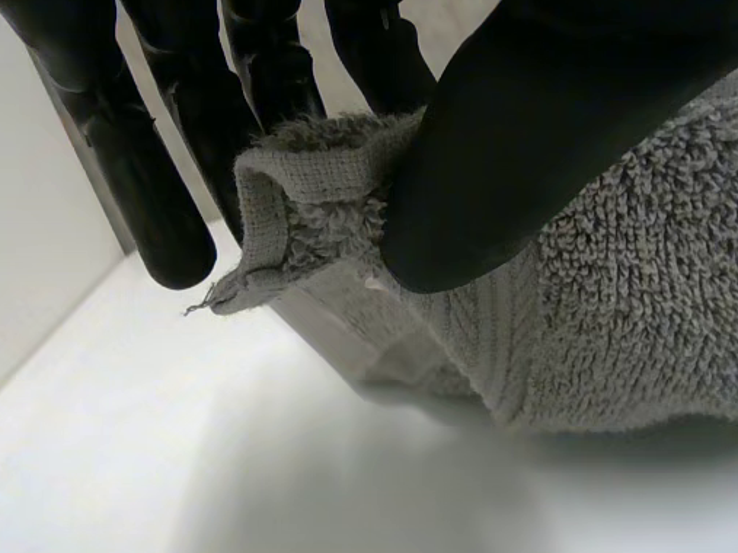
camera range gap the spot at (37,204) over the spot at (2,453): 8.3 in
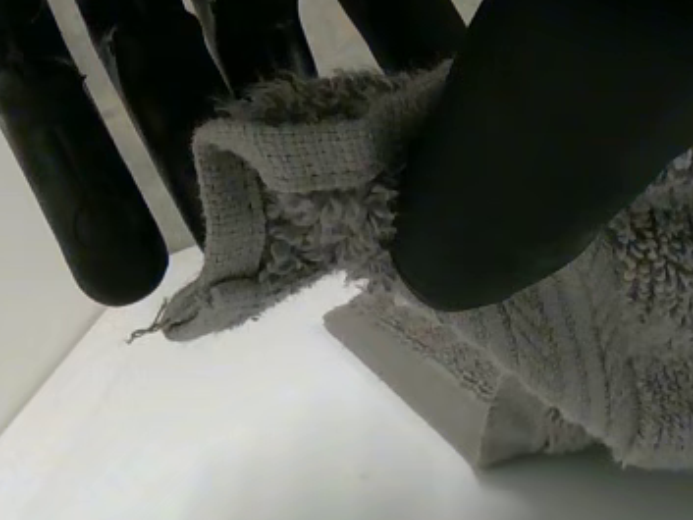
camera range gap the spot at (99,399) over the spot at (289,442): 4.5 in
